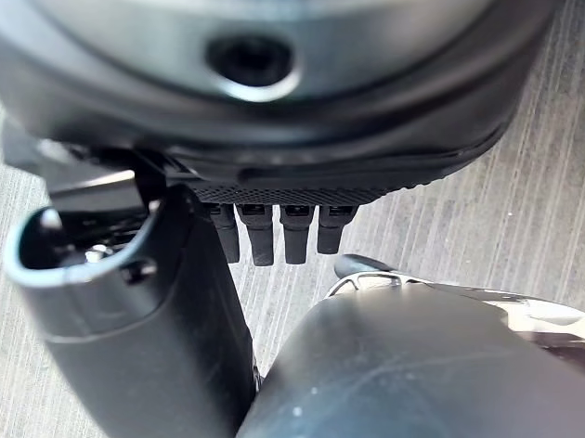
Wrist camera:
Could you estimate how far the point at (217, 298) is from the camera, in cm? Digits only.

6.1

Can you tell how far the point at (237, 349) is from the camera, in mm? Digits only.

66

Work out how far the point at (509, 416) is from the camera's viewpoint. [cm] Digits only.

5.4

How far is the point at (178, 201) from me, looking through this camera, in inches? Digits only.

2.4

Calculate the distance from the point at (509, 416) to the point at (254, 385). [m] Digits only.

0.057

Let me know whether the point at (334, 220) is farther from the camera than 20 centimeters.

No

